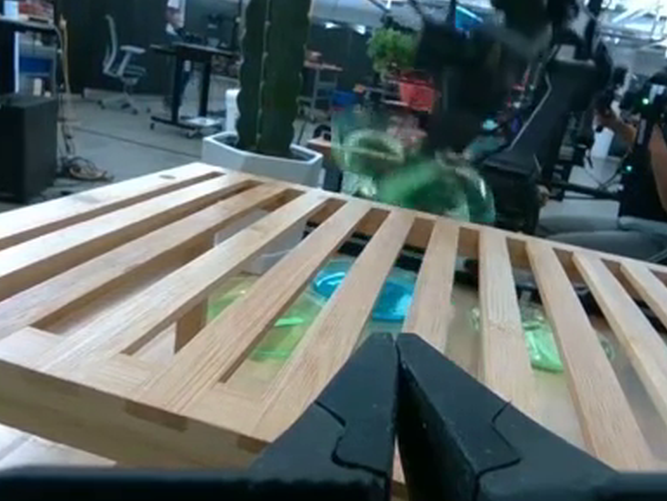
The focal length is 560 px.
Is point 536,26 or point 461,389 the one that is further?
point 536,26

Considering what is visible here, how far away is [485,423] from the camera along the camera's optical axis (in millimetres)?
68

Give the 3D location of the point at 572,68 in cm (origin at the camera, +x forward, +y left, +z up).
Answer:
(78.9, -34.0, 25.8)

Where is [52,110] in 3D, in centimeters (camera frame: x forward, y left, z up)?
(381.2, 188.3, 94.1)

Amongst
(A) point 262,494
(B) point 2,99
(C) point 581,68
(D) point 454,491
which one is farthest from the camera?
(B) point 2,99

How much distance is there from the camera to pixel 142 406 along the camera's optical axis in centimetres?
15.5

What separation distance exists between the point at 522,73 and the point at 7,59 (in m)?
4.46

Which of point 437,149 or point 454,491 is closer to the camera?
point 454,491

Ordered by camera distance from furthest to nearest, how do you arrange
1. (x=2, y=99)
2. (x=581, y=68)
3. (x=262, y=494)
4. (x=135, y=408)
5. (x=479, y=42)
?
(x=2, y=99), (x=581, y=68), (x=479, y=42), (x=135, y=408), (x=262, y=494)

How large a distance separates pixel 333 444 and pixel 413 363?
0.095 ft

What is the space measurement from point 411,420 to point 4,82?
4.79 metres

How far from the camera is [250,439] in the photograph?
14.6 cm

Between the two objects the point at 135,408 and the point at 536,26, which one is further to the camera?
the point at 536,26

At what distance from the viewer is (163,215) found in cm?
28.2

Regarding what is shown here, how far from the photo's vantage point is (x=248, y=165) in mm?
623

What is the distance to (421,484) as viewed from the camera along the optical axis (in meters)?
0.08

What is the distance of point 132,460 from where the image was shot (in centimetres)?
16.0

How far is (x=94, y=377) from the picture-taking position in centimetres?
16.2

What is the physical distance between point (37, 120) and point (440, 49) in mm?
3699

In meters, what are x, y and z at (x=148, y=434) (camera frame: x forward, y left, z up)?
(0.156, 0.052, -0.051)

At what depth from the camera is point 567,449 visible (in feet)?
0.20

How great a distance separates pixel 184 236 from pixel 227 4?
5.82m

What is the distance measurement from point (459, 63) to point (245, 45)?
0.24 m
